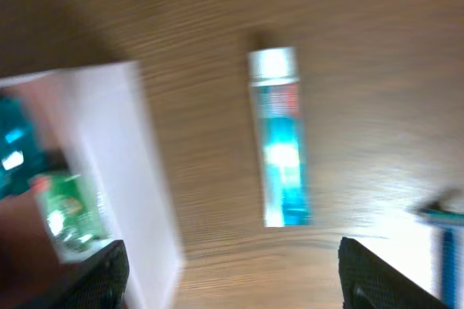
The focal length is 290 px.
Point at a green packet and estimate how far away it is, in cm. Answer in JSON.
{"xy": [71, 213], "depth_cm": 24.0}
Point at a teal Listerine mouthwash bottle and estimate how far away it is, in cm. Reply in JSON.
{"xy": [273, 63], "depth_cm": 18.7}
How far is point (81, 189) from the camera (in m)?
0.24
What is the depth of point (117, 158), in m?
0.18
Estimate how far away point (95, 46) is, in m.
0.22
